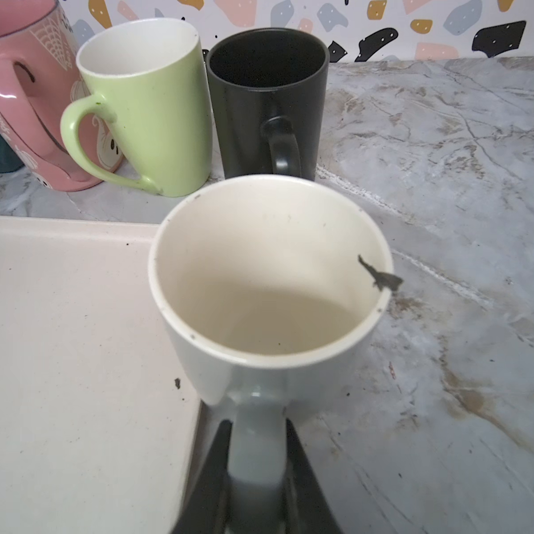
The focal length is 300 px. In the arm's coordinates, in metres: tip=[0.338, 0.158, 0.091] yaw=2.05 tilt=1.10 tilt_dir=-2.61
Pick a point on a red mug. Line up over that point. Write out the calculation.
Red mug: at (5, 45)
Where the gripper would land: (251, 435)
Offset right in the picture: about -0.149 m
Offset up in the picture: about 0.200 m
Picture right, in the arm's axes = (cos(yaw), sin(yaw)) = (cos(2.05), sin(2.05)) = (-0.461, 0.887)
Picture up, in the arm's axes = (-sin(yaw), cos(yaw)) = (-0.887, -0.461)
Move = offset right * picture right + offset up * picture up = -0.149 * (-0.461, 0.887) + 0.200 * (-0.887, -0.461) = (-0.109, -0.224) m
Target = tip + move = (0.338, 0.158) + (-0.109, -0.224) = (0.229, -0.066) m
Distance to move = sqrt((-0.109)^2 + (-0.224)^2) = 0.249 m
Already lined up (within 0.02 m)? 0.249 >= 0.02, so no
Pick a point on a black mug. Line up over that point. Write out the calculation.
Black mug: at (266, 65)
Where the gripper would land: (251, 435)
Offset right in the picture: about 0.013 m
Offset up in the picture: about 0.232 m
Picture right, in the arm's axes = (cos(yaw), sin(yaw)) = (cos(2.05), sin(2.05)) = (-0.461, 0.887)
Picture up, in the arm's axes = (-sin(yaw), cos(yaw)) = (-0.887, -0.461)
Move = offset right * picture right + offset up * picture up = 0.013 * (-0.461, 0.887) + 0.232 * (-0.887, -0.461) = (-0.212, -0.095) m
Target = tip + move = (0.338, 0.158) + (-0.212, -0.095) = (0.126, 0.063) m
Distance to move = sqrt((-0.212)^2 + (-0.095)^2) = 0.232 m
Already lined up (within 0.02 m)? 0.232 >= 0.02, so no
